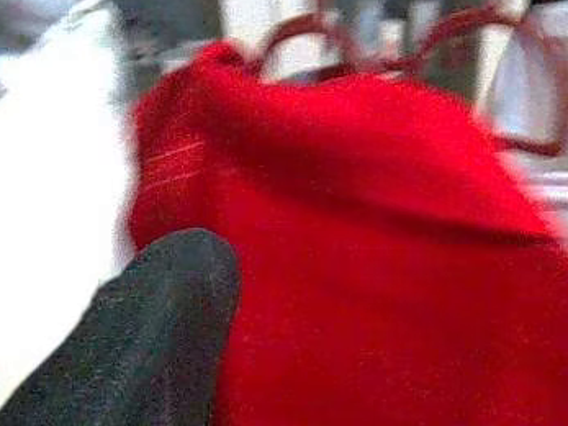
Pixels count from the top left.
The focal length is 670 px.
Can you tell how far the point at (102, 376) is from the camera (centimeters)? 6.8 centimeters, roughly.
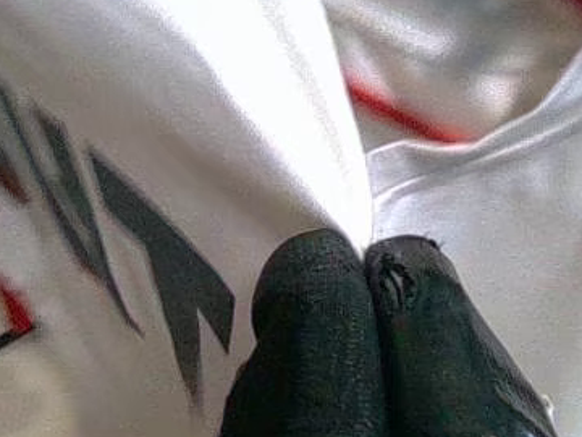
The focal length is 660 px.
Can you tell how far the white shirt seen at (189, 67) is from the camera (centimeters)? 10.1 centimeters, roughly.
